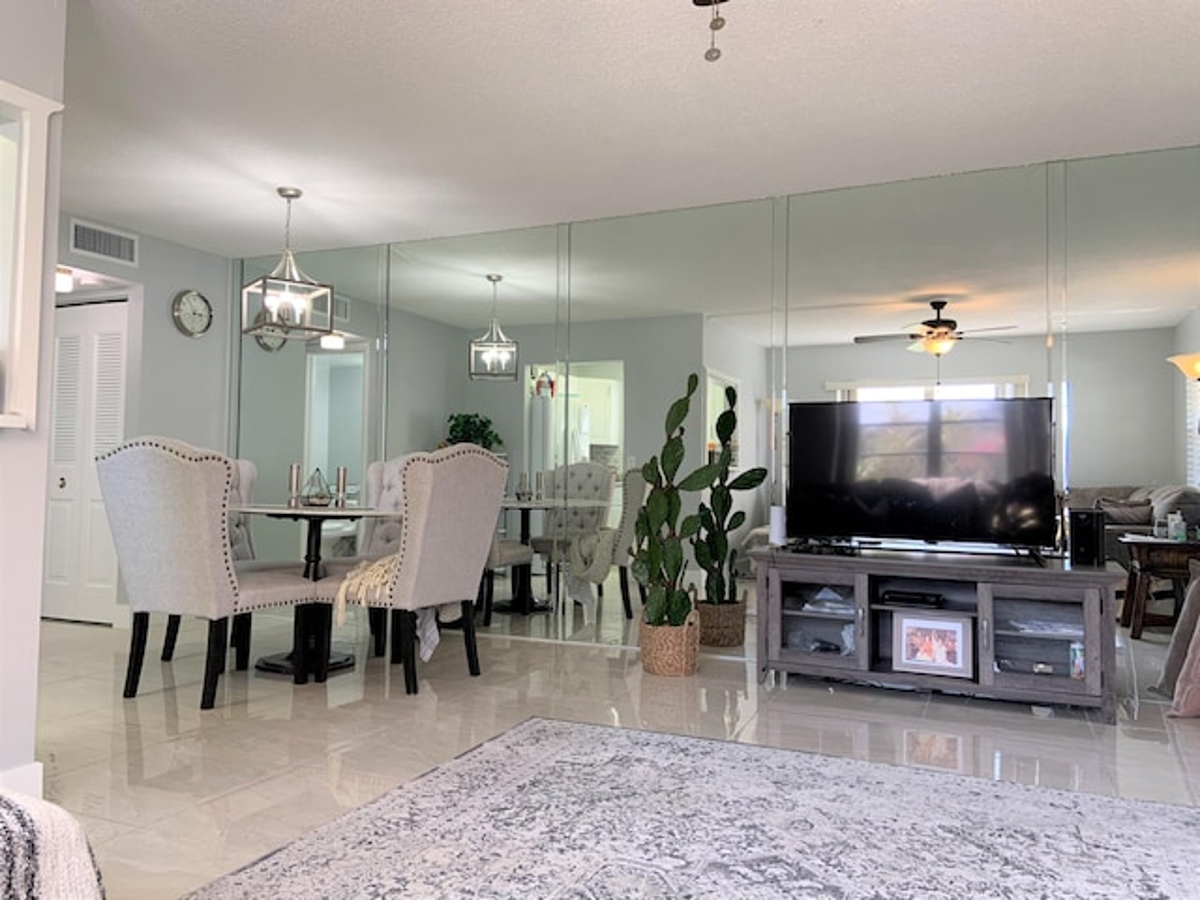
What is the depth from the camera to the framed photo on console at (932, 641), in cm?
359.8
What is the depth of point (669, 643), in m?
4.043
